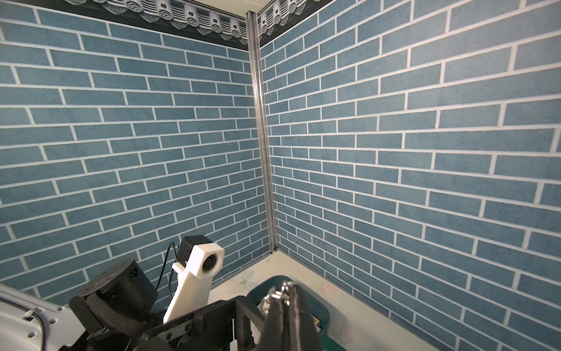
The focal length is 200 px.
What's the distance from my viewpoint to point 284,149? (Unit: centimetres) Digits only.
80.5
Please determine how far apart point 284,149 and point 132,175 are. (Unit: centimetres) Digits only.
51.9
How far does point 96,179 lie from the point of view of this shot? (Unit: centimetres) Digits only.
54.7
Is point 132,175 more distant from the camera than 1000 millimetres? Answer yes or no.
no
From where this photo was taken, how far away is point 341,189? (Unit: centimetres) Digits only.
63.6
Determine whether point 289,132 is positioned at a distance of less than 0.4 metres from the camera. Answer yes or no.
no
